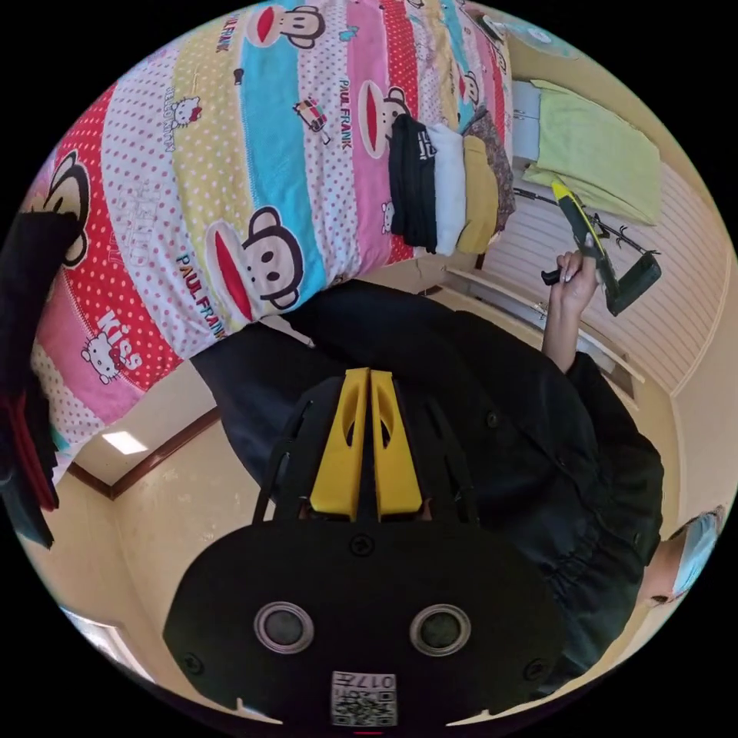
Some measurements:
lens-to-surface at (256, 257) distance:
0.250 m
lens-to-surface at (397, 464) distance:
0.072 m
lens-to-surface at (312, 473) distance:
0.068 m
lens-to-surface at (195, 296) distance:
0.214 m
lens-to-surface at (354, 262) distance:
0.375 m
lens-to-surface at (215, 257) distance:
0.209 m
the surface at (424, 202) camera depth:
0.339 m
